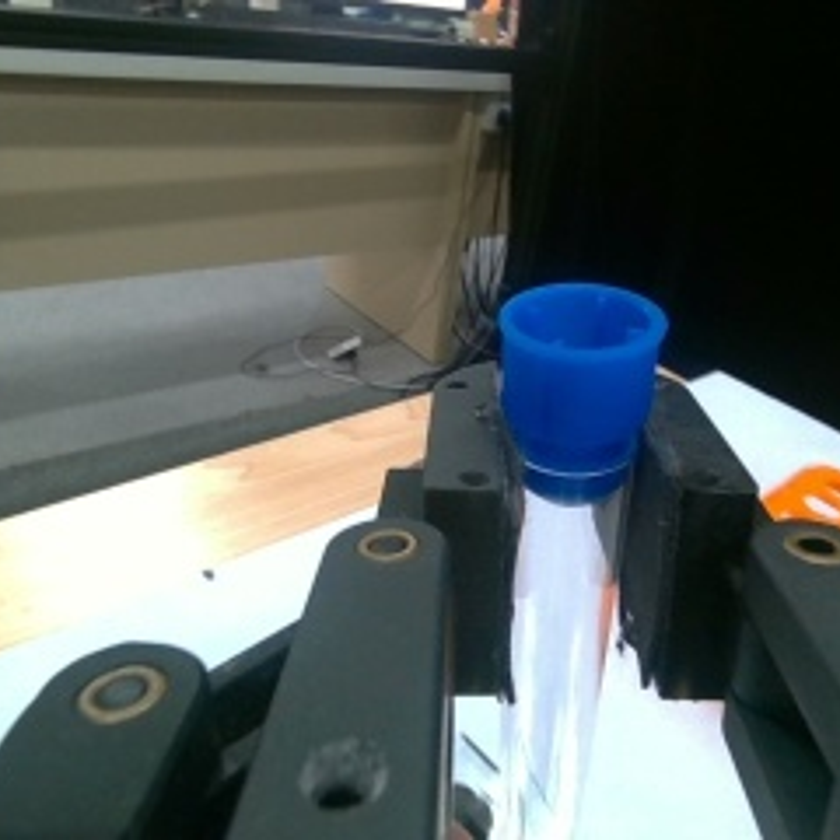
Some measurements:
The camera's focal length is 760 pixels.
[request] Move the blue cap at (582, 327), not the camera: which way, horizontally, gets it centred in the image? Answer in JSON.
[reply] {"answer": "left"}
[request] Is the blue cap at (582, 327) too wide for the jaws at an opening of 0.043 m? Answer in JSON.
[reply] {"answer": false}
